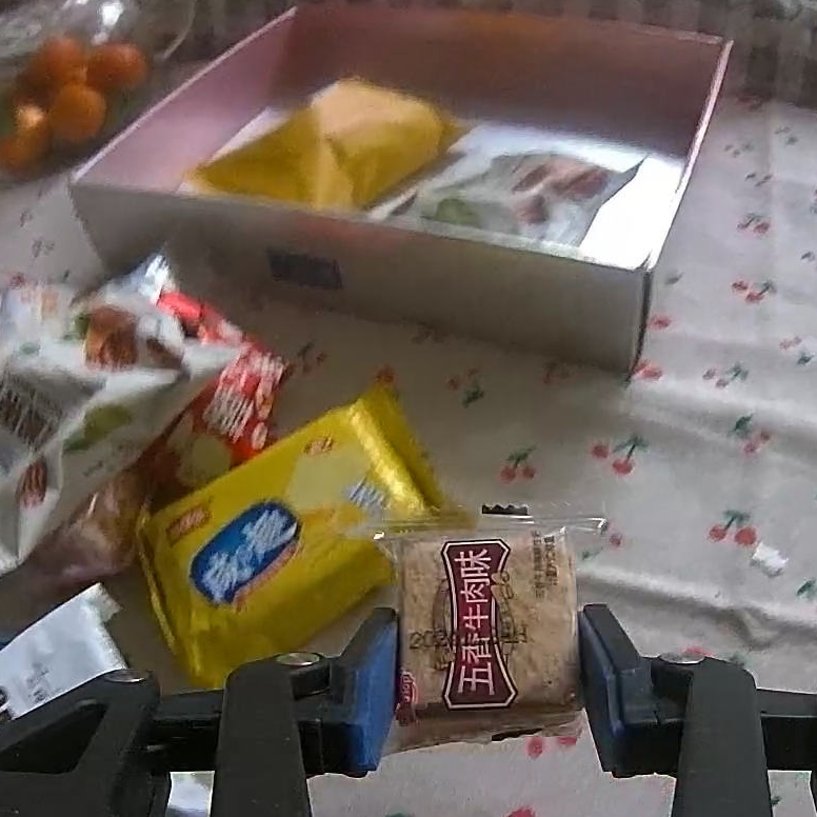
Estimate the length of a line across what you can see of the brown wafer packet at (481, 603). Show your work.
True size ≈ 3.9 cm
Opposite edges: (480, 518), (485, 740)
Size in pixels = √((485 - 480)² + (740 - 518)²) = 222 px
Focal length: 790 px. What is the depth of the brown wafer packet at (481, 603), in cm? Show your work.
Distance = focal length · true size / size in pixels = 790 · 3.9 / 222 = 13.9 cm
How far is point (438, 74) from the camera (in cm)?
39.7
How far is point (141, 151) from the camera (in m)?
0.326
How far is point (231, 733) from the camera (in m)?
0.076
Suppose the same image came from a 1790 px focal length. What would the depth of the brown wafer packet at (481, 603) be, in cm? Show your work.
Distance = focal length · true size / size in pixels = 1790 · 3.9 / 222 = 31.4 cm
